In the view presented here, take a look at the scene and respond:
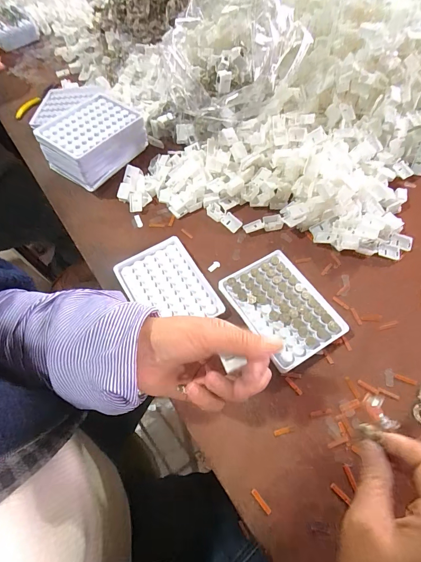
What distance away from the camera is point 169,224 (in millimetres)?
448

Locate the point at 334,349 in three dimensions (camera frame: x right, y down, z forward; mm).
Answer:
(140, 78, 347)

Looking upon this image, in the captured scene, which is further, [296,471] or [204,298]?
[204,298]

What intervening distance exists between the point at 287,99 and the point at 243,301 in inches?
13.99

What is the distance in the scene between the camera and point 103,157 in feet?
1.41

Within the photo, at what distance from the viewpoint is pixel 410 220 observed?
44.0 centimetres

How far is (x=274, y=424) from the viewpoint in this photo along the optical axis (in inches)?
12.03

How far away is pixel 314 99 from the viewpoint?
1.625ft

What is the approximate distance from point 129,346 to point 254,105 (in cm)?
38.4

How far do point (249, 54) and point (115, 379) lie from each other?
50.9 cm

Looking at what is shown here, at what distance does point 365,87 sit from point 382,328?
0.37 meters

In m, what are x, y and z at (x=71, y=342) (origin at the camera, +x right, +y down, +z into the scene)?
(-0.114, 0.050, 0.247)

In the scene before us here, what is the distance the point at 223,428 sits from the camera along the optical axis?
302 mm

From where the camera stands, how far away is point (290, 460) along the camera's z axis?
11.34 inches

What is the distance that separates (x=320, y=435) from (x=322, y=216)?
0.28m

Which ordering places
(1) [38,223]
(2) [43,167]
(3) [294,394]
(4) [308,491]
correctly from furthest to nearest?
(1) [38,223], (2) [43,167], (3) [294,394], (4) [308,491]

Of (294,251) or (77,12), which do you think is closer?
(294,251)

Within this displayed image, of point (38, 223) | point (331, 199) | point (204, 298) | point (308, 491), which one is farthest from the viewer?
point (38, 223)

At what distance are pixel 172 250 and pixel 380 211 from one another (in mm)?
293

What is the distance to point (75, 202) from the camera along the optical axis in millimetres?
475

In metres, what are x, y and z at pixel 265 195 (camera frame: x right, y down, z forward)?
(0.078, -0.121, 0.444)

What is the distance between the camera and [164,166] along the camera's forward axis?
487 millimetres

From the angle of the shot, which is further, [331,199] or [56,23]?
[56,23]
